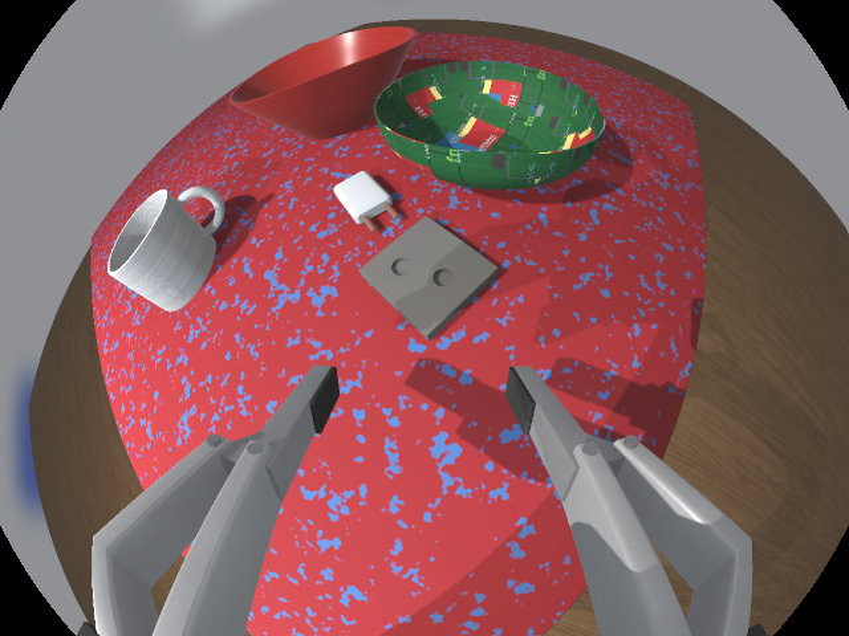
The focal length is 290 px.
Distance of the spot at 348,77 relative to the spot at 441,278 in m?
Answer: 0.192 m
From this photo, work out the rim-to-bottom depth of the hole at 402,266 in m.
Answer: 0.003 m
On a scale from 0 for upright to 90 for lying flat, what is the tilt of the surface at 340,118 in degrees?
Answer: 34 degrees
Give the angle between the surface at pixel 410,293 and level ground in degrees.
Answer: 0 degrees
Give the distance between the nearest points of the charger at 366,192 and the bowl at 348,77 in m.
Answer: 0.079 m
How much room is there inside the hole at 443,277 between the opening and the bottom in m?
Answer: 0.004 m
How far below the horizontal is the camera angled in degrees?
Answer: 66 degrees
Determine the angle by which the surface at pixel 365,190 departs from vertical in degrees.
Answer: 90 degrees
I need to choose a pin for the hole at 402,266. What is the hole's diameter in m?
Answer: 0.014 m
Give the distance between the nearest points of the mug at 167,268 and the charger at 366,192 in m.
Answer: 0.108 m
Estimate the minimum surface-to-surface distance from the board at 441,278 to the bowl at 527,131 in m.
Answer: 0.027 m
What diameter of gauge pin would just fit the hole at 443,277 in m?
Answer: 0.013 m
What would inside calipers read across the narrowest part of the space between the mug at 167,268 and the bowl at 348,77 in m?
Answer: 0.084 m
